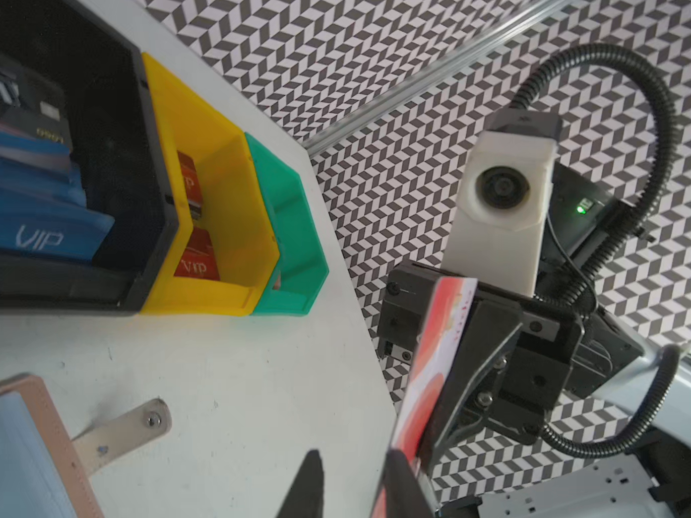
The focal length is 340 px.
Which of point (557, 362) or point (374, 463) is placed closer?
point (557, 362)

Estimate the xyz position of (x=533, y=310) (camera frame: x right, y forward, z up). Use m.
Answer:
(0.098, 0.179, -0.025)

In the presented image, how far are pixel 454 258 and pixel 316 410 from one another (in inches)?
13.50

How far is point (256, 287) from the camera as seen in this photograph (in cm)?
33.9

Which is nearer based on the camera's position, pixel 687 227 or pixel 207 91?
pixel 207 91

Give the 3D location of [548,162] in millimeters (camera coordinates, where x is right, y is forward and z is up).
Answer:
(83, 141, 37)

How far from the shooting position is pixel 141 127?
0.785 feet

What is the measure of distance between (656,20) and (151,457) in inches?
41.60

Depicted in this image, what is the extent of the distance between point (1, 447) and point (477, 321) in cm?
23.6

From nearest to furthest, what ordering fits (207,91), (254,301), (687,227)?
1. (254,301)
2. (207,91)
3. (687,227)

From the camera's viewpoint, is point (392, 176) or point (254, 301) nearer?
point (254, 301)

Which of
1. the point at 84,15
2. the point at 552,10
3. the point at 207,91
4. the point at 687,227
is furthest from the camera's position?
the point at 552,10

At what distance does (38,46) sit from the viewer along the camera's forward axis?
22.5cm

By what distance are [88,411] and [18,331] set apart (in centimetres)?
5.9

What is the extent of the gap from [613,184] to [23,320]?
0.906m

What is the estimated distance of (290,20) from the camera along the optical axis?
0.566 m

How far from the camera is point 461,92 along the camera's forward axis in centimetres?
82.2

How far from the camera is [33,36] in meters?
0.219

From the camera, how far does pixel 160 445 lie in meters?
0.238

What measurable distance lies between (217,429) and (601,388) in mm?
311

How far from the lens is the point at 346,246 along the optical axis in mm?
881

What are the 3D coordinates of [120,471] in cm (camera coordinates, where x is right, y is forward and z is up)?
(-14.4, 20.8, -12.7)

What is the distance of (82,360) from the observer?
0.212 meters
